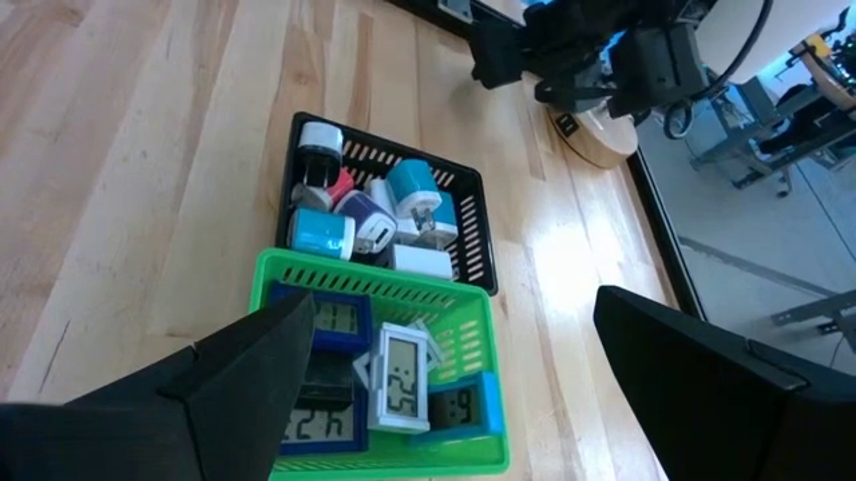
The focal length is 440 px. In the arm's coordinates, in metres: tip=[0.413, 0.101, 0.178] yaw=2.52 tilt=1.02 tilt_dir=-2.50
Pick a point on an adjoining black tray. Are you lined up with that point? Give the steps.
Adjoining black tray: pixel (460, 181)
Going straight down, the gripper lands at: (305, 430)
Offset right in the picture ≈ 0.092 m
Offset up in the picture ≈ 0.196 m
Picture right, in the arm's axes = (cos(yaw), sin(yaw)) = (cos(2.52), sin(2.52)) = (-0.813, 0.582)
Picture up, in the arm's axes = (-sin(yaw), cos(yaw)) = (-0.582, -0.813)
Move = offset right * picture right + offset up * picture up = 0.092 * (-0.813, 0.582) + 0.196 * (-0.582, -0.813) = (-0.189, -0.106) m
Goal = tip + move = (0.413, 0.101) + (-0.189, -0.106) = (0.224, -0.005) m
Distance to move = sqrt((-0.189)^2 + (-0.106)^2) = 0.217 m
Lined up (within 0.02 m)? 0.217 >= 0.02, so no
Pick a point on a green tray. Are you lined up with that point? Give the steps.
Green tray: pixel (388, 289)
Going straight down, the gripper lands at: (305, 430)
Offset right in the picture ≈ 0.034 m
Offset up in the picture ≈ 0.082 m
Picture right, in the arm's axes = (cos(yaw), sin(yaw)) = (cos(2.52), sin(2.52)) = (-0.813, 0.582)
Picture up, in the arm's axes = (-sin(yaw), cos(yaw)) = (-0.582, -0.813)
Move = offset right * picture right + offset up * picture up = 0.034 * (-0.813, 0.582) + 0.082 * (-0.582, -0.813) = (-0.075, -0.047) m
Goal = tip + move = (0.413, 0.101) + (-0.075, -0.047) = (0.338, 0.054) m
Distance to move = sqrt((-0.075)^2 + (-0.047)^2) = 0.089 m
Lined up (within 0.02 m)? 0.089 >= 0.02, so no
